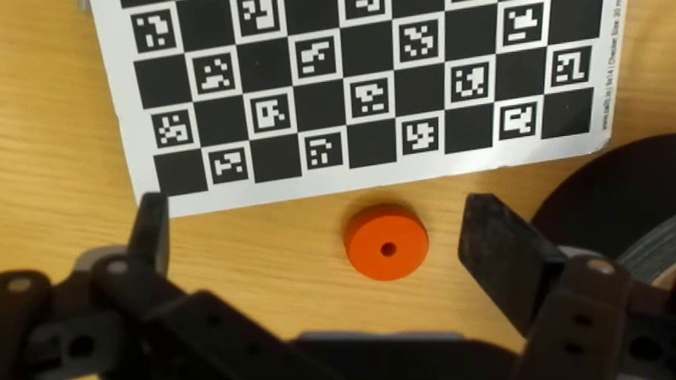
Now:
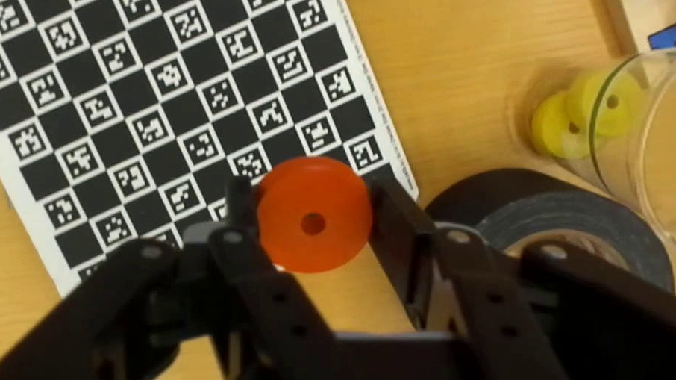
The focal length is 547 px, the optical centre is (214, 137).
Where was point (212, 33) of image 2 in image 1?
out of view
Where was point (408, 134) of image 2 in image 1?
[625, 58]
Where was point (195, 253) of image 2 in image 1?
on the gripper
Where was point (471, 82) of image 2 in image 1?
out of view
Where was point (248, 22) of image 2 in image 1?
out of view
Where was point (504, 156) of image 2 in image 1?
out of view
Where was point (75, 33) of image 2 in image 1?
out of view
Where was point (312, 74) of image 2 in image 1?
out of view
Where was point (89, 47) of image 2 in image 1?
out of view
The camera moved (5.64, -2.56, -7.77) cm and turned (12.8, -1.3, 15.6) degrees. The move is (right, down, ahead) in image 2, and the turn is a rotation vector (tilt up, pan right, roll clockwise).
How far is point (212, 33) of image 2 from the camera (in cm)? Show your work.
Same point in image 1: out of view, so can't triangulate
Estimated depth ~ 28.0 cm
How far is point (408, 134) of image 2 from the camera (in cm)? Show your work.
Same point in image 1: (625, 58)
Lens distortion: small
With the camera's turn undone = (625, 58) rotated by (-12.8, 1.3, -15.6) degrees = (612, 71)
Disparity in x = 612 - 408 = 204 px
Pixels from centre = 612 - 214 = 398 px
Depth = (focal length * move right - pixels from centre * move ahead) / disparity = (547 * 5.64 - 398 * (-7.77)) / 204 = (3085.08 - (-3092.46)) / 204 = 6177.54 / 204 = 30.3 cm
